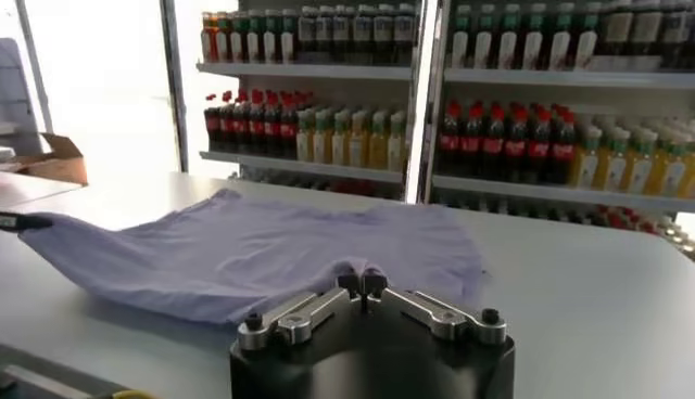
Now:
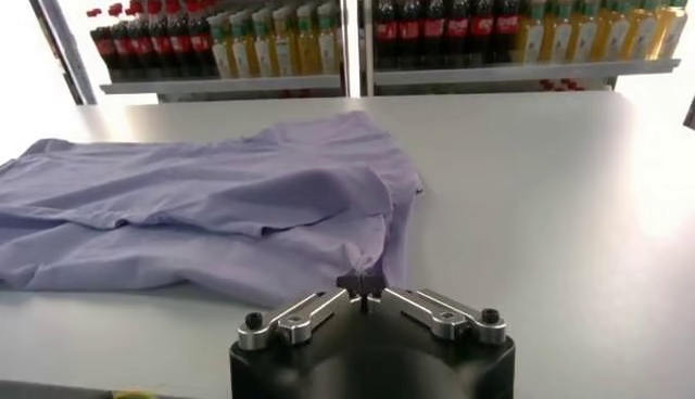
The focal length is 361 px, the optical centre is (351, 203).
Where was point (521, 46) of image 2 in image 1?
[575, 171]
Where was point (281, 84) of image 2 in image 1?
[348, 172]
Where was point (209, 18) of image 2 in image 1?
[298, 112]
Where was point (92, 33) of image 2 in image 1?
[205, 111]
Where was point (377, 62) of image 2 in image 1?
[436, 166]
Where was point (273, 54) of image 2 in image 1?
[346, 147]
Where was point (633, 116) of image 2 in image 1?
[674, 264]
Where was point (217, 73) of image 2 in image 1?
[296, 155]
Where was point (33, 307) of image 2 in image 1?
[154, 342]
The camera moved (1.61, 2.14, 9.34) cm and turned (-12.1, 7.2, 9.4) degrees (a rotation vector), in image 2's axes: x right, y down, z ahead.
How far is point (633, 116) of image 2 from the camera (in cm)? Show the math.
In image 1: (674, 264)
Lens distortion: small
With the camera's turn undone = (674, 264) rotated by (12.1, -7.2, -9.4) degrees = (600, 140)
Disparity in x = 600 - 633 = -33 px
Pixels from centre = 600 - 351 = 249 px
Depth = (focal length × move right - pixels from centre × move ahead) / disparity = (361 × 1.61 - 249 × 9.34) / (-33) = (581.21 - 2325.66) / (-33) = -1744.45 / (-33) = 52.9 cm
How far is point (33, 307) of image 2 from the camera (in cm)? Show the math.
In image 1: (154, 342)
Lens distortion: small
With the camera's turn undone = (154, 342) rotated by (12.1, -7.2, -9.4) degrees = (127, 300)
Disparity in x = 127 - 33 = 94 px
Pixels from centre = 127 - 351 = -224 px
Depth = (focal length × move right - pixels from centre × move ahead) / disparity = (361 × 1.61 - (-224) × 9.34) / 94 = (581.21 - (-2092.16)) / 94 = 2673.37 / 94 = 28.4 cm
